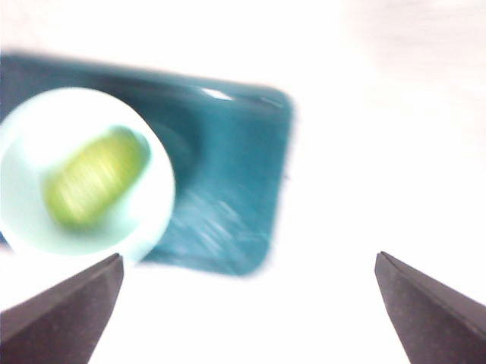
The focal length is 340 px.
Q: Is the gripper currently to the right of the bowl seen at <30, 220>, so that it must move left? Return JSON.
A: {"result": true}
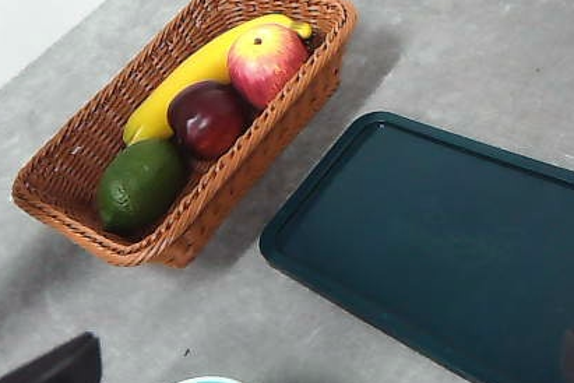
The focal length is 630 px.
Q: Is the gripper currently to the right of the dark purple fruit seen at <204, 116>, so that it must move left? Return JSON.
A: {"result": true}
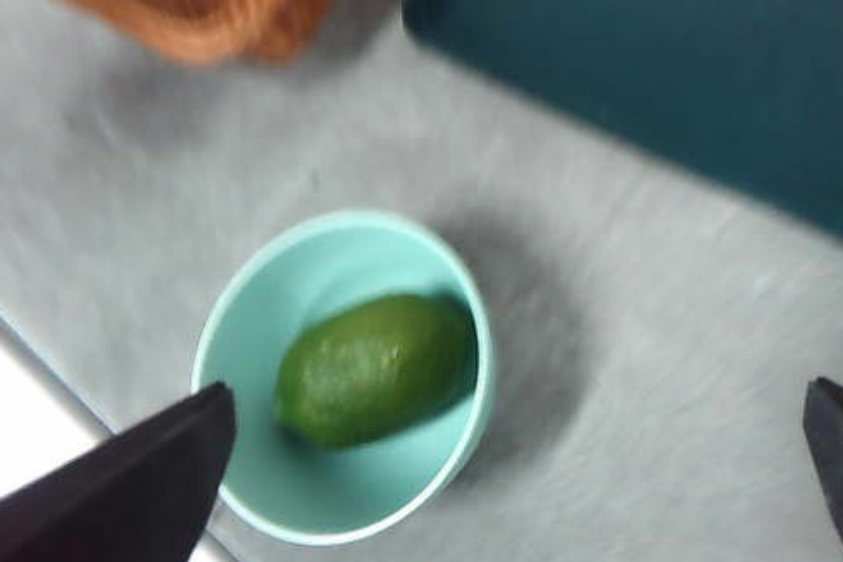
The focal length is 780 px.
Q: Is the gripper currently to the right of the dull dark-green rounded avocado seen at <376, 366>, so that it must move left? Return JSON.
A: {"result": true}
